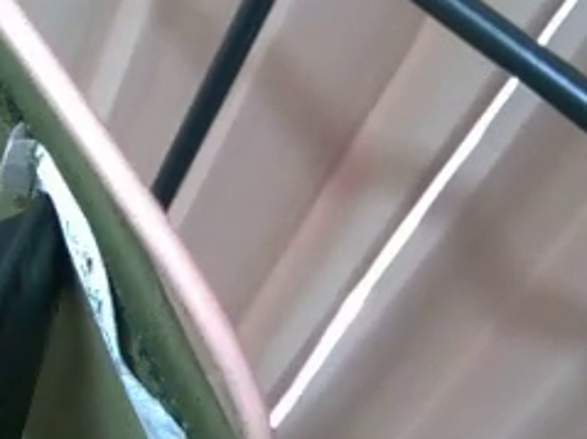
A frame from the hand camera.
[request] Depth estimate for the surface at (x=536, y=246), please.
[reply] It's about 66.0 cm away.
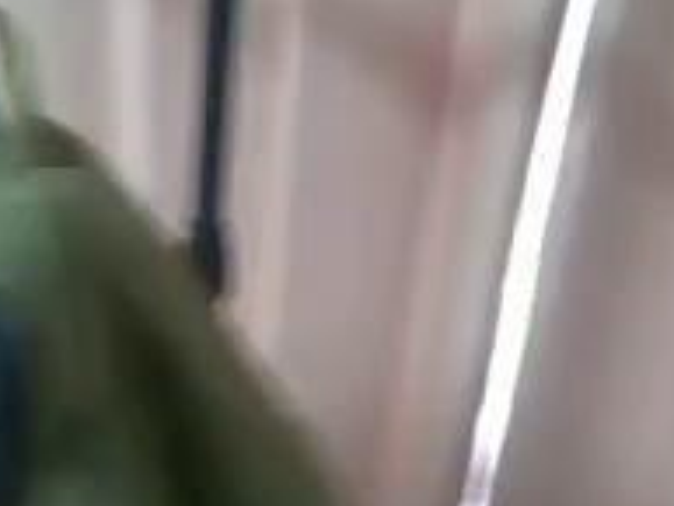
[request] Depth estimate for the surface at (x=483, y=396), please.
[reply] It's about 90.2 cm away.
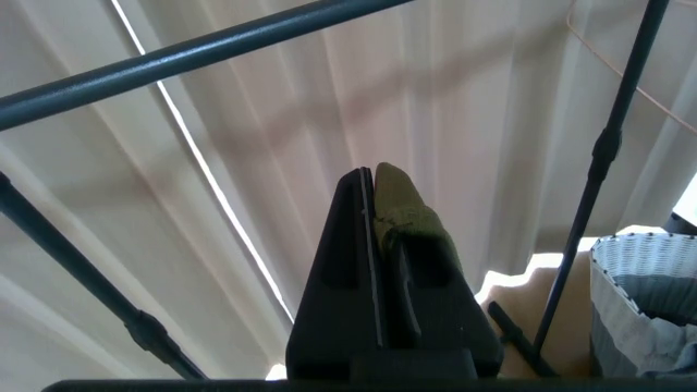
[request] Depth estimate for the surface at (x=516, y=271), please.
[reply] It's about 116.1 cm away.
